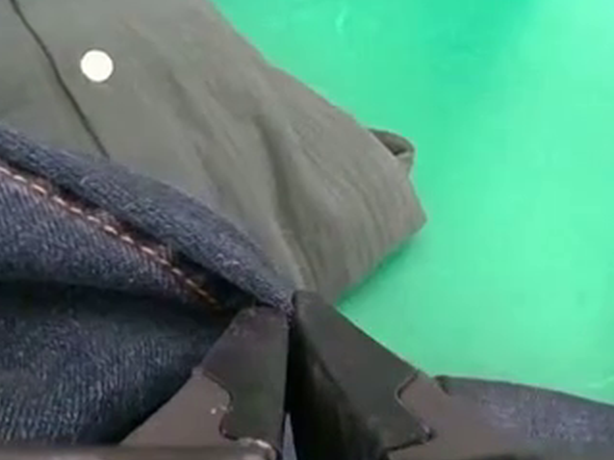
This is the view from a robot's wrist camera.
Who is nearer to the camera, the spot at (511,172) or the spot at (212,303)?
The spot at (212,303)
What's the depth of the spot at (168,8) in this frame? A rough figure will do. Write numbers in words.
Twenty-five centimetres
Say the depth of the spot at (316,412). A rough figure will do. Write numbers in words.
Eight centimetres
What's the camera's distance to the spot at (335,187)? A rough figure will do. Write numbers in words.
Twenty-five centimetres
Please tell me whether the spot at (586,35) or the spot at (41,66) is farther from the camera.
The spot at (586,35)
How far is the spot at (212,303) from the spot at (511,172)? A rough figure will do. Write numbers in words.
Twenty-four centimetres
In the actual world, the spot at (586,35) is how far from the spot at (168,8)? A rough figure will do. Write numbers in words.
Twenty-five centimetres
